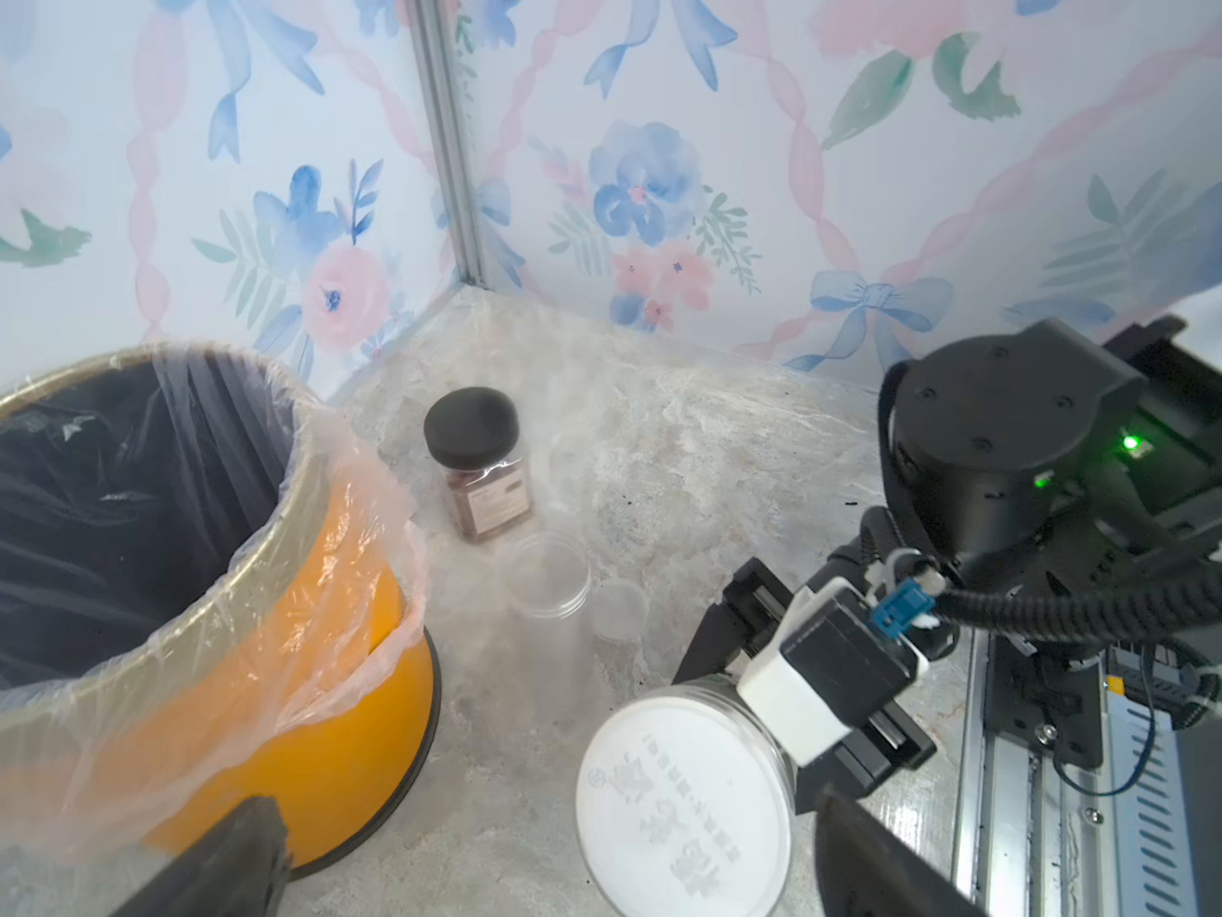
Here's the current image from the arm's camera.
Comparing how far the small whitish lid at pixel (684,801) and the plastic liner are from the camera, the farther is the plastic liner.
Seen from the camera, the black lid at pixel (470,424) lies at a depth of 49.1 cm.
Width-wise, the black lid at pixel (470,424) comes in at 8.2 cm.
